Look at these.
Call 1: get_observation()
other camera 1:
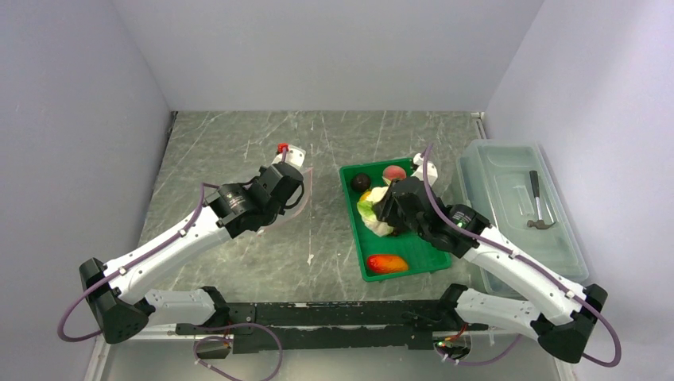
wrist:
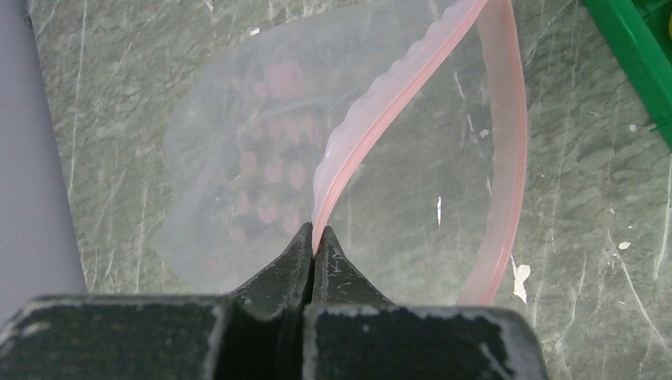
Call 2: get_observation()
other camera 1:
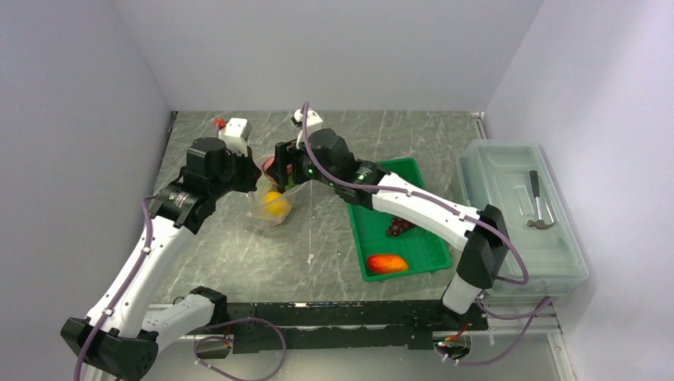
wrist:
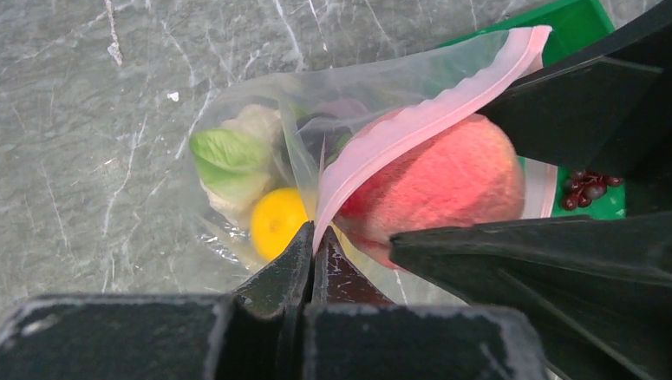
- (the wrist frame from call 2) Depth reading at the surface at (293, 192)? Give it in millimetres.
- 313 millimeters
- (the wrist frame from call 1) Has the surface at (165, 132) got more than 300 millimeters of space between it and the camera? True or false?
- true
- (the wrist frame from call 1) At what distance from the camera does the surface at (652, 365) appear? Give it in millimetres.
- 296 millimeters
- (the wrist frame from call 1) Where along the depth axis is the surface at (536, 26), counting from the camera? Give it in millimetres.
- 319 millimeters
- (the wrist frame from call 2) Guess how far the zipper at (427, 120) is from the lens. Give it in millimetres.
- 126 millimeters
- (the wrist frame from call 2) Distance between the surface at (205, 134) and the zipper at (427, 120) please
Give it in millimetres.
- 217 millimeters
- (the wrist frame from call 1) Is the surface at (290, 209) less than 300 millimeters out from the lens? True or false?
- false
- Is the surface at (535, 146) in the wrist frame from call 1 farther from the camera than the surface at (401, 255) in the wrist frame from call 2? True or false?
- true
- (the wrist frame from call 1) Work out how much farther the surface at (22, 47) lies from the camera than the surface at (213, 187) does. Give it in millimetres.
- 98 millimeters
